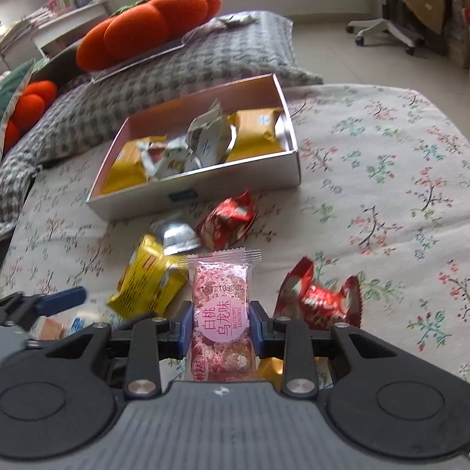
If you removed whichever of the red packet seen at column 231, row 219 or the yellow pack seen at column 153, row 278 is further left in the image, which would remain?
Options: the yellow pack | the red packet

the red packet

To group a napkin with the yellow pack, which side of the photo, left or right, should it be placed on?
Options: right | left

left

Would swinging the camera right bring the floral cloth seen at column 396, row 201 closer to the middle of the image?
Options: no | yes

yes

